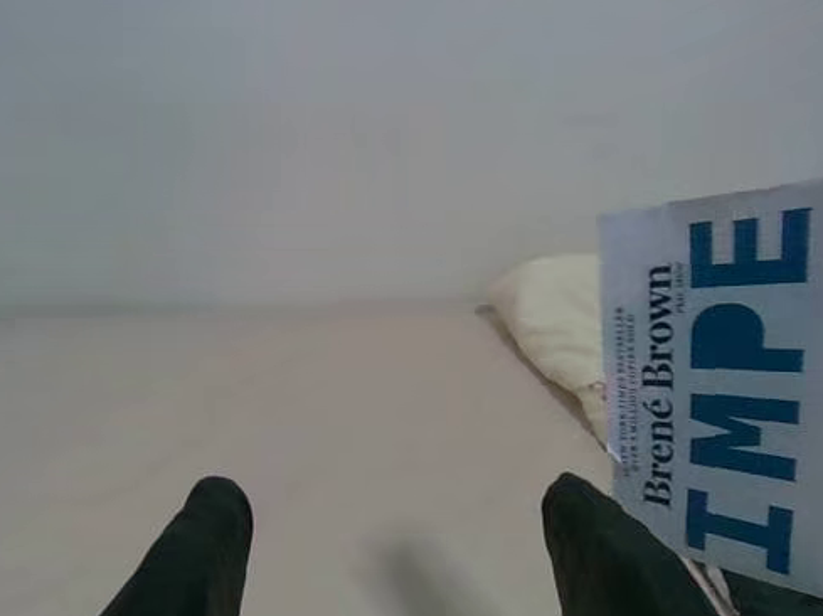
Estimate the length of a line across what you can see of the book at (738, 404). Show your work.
Real size: about 14.7 cm
Edge pixels: (738, 194), (738, 571)
Size in pixels = 571 - 194 = 377 px
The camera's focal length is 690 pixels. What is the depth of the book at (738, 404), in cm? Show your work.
Distance from the camera = focal length * real size / size in pixels = 690 * 14.7 / 377 = 26.9 cm
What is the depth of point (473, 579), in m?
0.544
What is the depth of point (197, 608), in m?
0.073
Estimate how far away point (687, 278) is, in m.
0.265
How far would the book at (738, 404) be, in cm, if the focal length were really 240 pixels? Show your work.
Distance from the camera = focal length * real size / size in pixels = 240 * 14.7 / 377 = 9.4 cm
